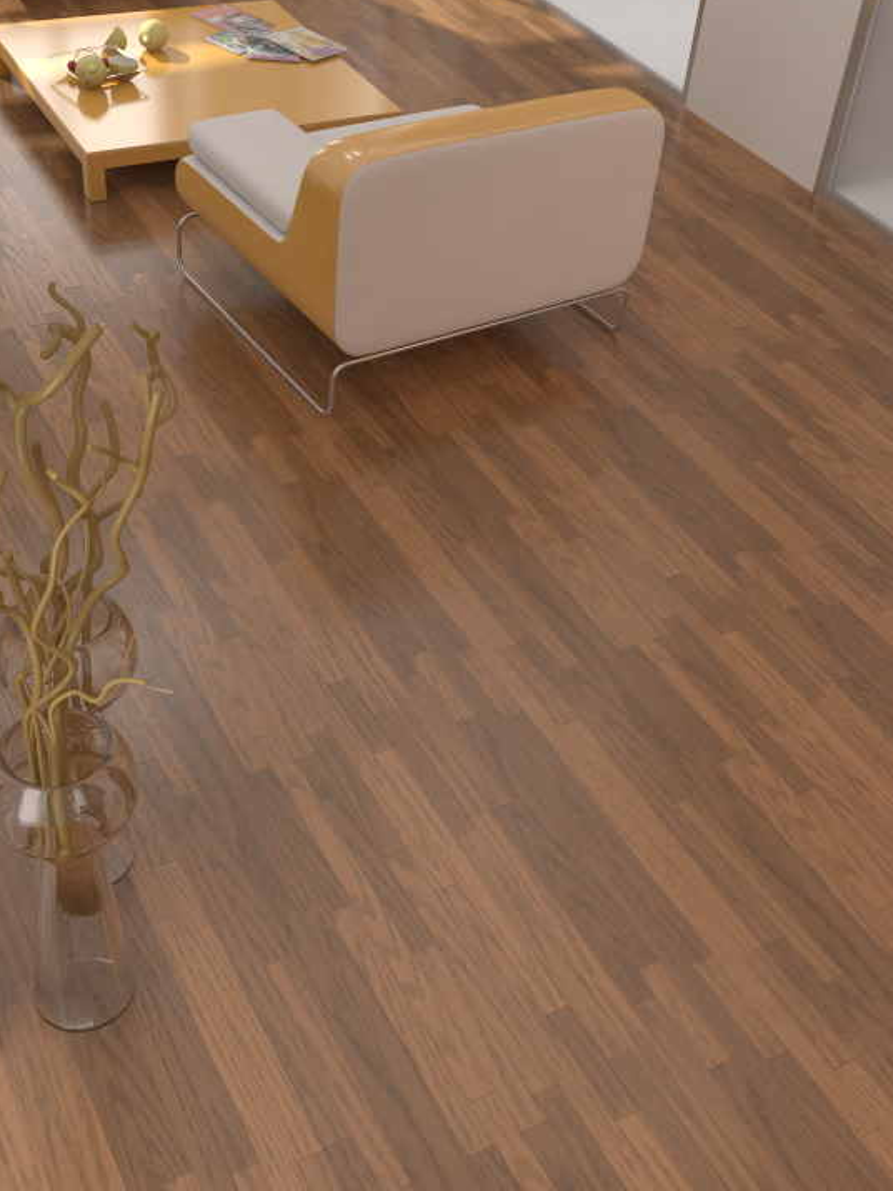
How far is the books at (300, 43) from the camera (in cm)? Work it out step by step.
Endpoints: (264, 33), (346, 49)
Physical span ≈ 27.5 cm
Span in the image = sqrt((346 - 264)^2 + (49 - 33)^2) = 84 px
Focal length ≈ 1480 px
Distance = focal length * physical span / span in the image = 1480 * 27.5 / 84 = 484.5 cm
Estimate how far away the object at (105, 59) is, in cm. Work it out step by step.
Endpoints: (48, 59), (144, 69)
Physical span ≈ 29.7 cm
Span in the image = sqrt((144 - 48)^2 + (69 - 59)^2) = 97 px
Distance = focal length * physical span / span in the image = 1480 * 29.7 / 97 = 453.2 cm
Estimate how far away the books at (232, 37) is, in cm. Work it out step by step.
Endpoints: (204, 39), (267, 29)
Physical span ≈ 21.2 cm
Span in the image = sqrt((267 - 204)^2 + (39 - 29)^2) = 64 px
Distance = focal length * physical span / span in the image = 1480 * 21.2 / 64 = 490.2 cm
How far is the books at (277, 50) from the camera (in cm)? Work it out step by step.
Endpoints: (246, 53), (301, 56)
Physical span ≈ 17.9 cm
Span in the image = sqrt((301 - 246)^2 + (56 - 53)^2) = 55 px
Distance = focal length * physical span / span in the image = 1480 * 17.9 / 55 = 481.7 cm
